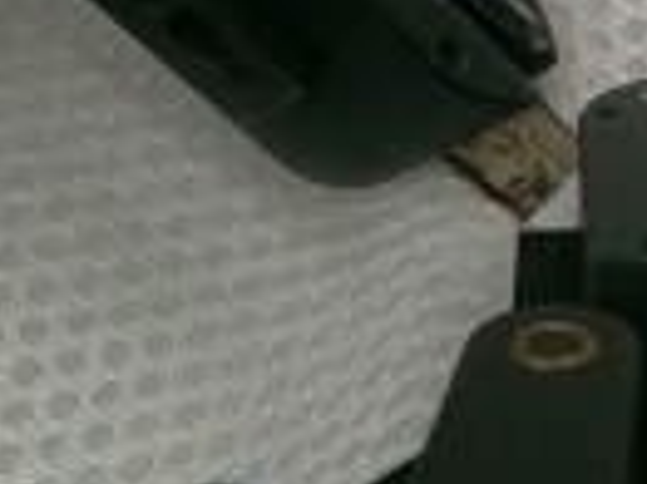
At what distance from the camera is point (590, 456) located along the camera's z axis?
61 mm

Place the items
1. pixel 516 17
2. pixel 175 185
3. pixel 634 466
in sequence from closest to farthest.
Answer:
pixel 634 466 < pixel 516 17 < pixel 175 185

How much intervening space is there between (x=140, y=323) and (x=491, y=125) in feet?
0.14

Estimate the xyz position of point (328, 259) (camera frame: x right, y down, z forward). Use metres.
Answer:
(0.001, 0.002, 0.110)

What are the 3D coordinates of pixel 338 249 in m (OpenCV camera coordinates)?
(0.002, 0.001, 0.110)

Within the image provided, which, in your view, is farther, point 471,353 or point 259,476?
point 259,476

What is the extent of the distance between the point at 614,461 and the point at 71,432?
6.7cm

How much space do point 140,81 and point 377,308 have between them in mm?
46

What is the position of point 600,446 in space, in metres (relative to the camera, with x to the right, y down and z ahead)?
(0.016, 0.012, 0.062)

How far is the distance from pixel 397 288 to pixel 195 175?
31mm

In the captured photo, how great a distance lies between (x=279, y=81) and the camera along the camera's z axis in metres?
0.11

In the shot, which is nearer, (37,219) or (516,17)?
(516,17)

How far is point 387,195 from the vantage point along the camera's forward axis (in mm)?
107

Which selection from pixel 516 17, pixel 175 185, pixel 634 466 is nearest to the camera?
pixel 634 466

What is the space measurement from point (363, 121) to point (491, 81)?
0.01 meters

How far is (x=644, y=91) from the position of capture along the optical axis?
0.10 m

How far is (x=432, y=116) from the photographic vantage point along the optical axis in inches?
4.29

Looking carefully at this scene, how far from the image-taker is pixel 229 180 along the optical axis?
0.12 metres

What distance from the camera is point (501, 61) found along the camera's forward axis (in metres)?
0.10

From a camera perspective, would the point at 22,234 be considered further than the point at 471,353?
Yes

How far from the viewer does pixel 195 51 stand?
0.352ft

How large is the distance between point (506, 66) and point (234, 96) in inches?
1.07

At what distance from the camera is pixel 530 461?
0.202 feet
